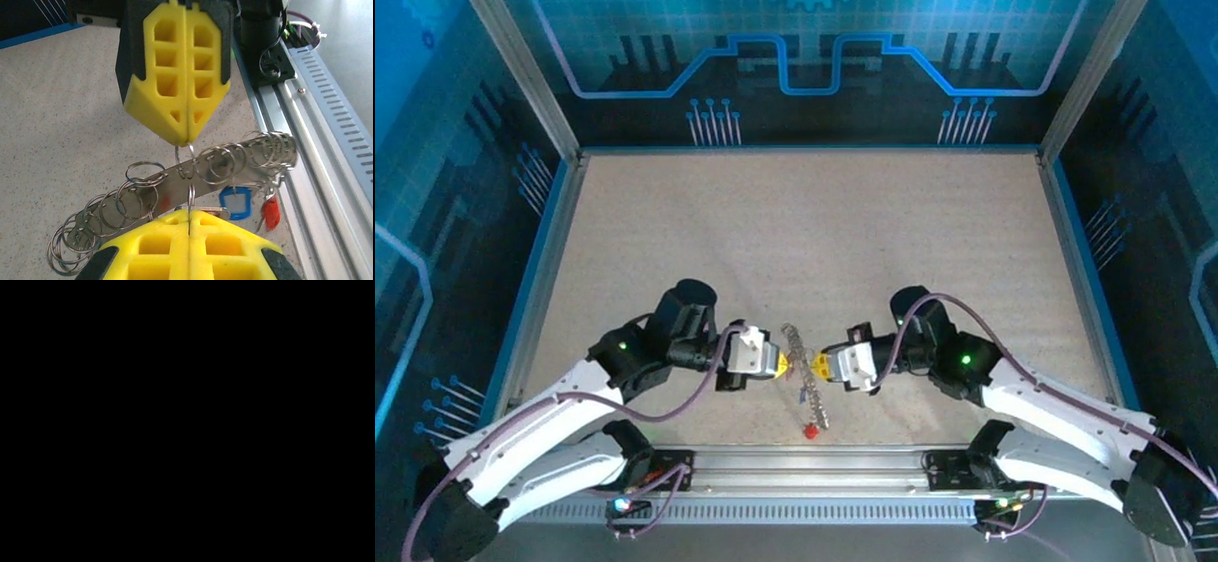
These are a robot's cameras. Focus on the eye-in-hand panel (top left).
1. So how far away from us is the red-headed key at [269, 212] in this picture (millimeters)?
roughly 249 millimeters
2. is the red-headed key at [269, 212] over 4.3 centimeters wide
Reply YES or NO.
NO
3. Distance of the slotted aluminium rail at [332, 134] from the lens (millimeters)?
roughly 293 millimeters
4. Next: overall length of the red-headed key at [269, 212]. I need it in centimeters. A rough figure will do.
roughly 3 centimeters
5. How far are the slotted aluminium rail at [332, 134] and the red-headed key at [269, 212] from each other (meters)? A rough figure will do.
roughly 0.14 meters
